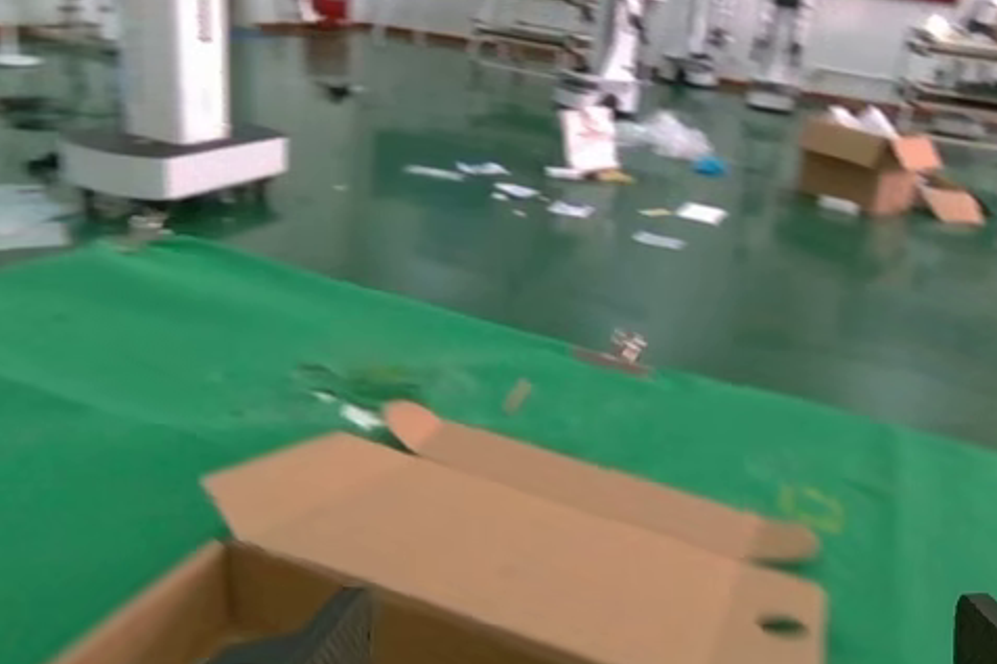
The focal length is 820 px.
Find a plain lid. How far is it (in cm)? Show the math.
Position in the image: (636, 602)
Opposite edges: (228, 471), (823, 663)
Apparent span = sqrt((823 - 228)^2 + (663 - 471)^2) = 625 px
Physical span: about 32.4 cm
Depth = focal length * physical span / apparent span = 820 * 32.4 / 625 = 42.5 cm
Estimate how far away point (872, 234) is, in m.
3.84
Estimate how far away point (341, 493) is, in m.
0.47
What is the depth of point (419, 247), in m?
3.00
